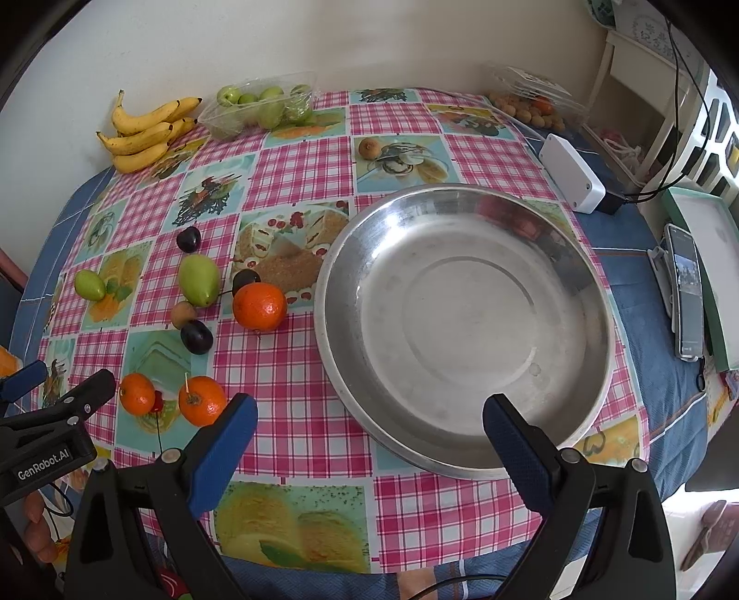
Question: What's the range from the camera to the green mango at (199, 286)?
(A) 70.7 inches (B) 33.9 inches (C) 16.3 inches (D) 7.8 inches
Answer: D

Question: Camera distance of the white box at (573, 177)?
(A) 3.8 inches (B) 9.6 inches (C) 6.0 inches (D) 15.2 inches
Answer: B

Question: What is the direct line distance between the small brown fruit at (184, 314) and the worktop at (300, 443)?
(A) 5.5 inches (B) 11.5 inches
Answer: A

Question: camera to the small brown fruit at (184, 314) distance pls
(A) 3.9 inches (B) 2.0 inches (C) 7.9 inches (D) 15.8 inches
Answer: C

